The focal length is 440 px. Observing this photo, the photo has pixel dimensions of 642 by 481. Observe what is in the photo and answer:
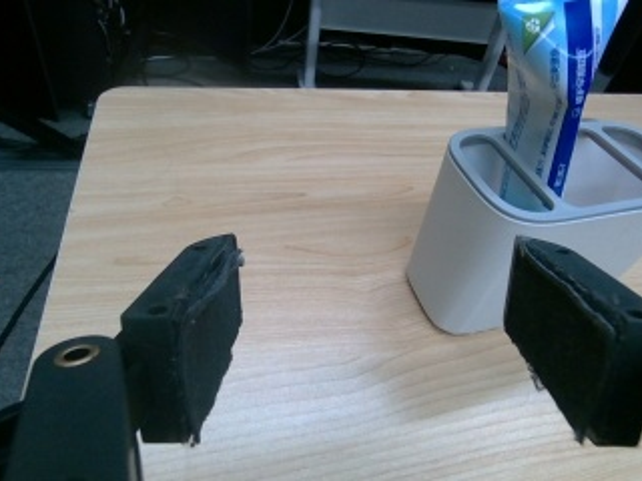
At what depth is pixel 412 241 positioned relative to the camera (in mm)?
342

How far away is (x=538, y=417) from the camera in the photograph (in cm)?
25.5

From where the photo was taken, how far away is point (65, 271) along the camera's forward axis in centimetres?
28.7

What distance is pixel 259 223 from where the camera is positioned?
0.337 metres

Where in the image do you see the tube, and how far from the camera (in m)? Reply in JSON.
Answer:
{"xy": [550, 81], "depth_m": 0.198}

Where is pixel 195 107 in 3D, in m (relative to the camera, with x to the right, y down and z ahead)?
(-0.124, -0.132, 0.436)

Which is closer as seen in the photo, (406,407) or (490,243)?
(490,243)

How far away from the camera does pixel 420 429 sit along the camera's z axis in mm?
243

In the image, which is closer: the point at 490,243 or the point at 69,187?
the point at 490,243

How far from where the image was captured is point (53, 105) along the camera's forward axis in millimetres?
1294

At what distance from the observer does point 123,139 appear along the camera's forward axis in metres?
0.388

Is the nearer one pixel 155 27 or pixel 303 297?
pixel 303 297

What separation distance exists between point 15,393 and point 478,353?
885 mm

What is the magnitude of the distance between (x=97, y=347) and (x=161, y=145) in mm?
355

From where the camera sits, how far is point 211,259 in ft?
0.279

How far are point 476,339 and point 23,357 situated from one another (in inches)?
35.96

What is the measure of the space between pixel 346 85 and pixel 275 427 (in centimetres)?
174.7

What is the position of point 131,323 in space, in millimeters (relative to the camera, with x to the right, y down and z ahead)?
(-29, 13, 67)
